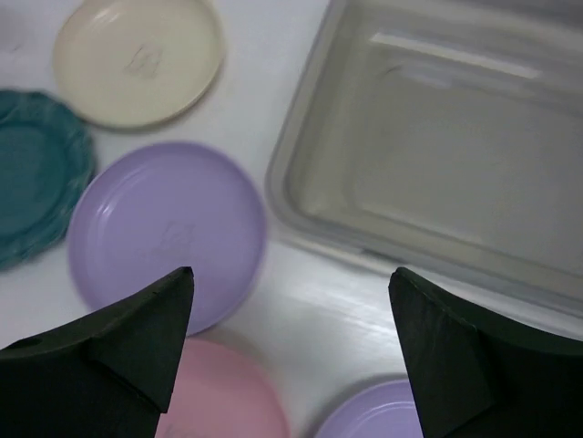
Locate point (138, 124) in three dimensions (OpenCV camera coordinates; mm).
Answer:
(-177, -110, 395)

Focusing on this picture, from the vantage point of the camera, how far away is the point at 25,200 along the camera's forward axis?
15.03 inches

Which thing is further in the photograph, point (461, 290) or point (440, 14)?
point (440, 14)

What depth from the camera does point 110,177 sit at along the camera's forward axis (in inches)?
14.63

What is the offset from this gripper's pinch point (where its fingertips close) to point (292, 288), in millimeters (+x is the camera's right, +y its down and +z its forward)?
(-2, 43, 206)

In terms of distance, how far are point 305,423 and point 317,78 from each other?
0.314 m

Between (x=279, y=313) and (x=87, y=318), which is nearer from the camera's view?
(x=87, y=318)

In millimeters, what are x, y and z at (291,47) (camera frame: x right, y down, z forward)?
(-8, -210, 426)

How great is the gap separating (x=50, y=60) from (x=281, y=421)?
0.484m

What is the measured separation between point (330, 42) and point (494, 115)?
20.5 centimetres

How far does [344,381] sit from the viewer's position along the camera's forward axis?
331mm

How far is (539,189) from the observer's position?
37.3 centimetres

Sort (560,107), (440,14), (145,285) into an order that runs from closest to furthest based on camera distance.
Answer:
(145,285) < (560,107) < (440,14)

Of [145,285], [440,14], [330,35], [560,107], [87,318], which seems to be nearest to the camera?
[87,318]

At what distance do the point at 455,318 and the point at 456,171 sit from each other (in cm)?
32.8

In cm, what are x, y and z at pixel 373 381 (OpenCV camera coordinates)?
(6.9, 14.7, 33.0)

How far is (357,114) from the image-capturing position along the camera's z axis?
40.1cm

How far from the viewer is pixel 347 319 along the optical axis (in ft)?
1.134

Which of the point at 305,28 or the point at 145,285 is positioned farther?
the point at 305,28

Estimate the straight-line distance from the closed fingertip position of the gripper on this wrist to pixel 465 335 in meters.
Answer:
0.077

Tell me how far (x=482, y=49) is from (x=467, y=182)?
17.0cm

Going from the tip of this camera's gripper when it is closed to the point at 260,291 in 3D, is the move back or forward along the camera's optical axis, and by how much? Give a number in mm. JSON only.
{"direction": "forward", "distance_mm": 206}

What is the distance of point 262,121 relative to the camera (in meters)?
0.402

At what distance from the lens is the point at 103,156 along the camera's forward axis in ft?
1.303

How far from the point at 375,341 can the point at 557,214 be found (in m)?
0.229

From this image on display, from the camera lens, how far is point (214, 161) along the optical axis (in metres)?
0.382

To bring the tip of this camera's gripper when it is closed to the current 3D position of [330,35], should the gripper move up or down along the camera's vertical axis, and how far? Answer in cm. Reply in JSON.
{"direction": "up", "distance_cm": 19.7}
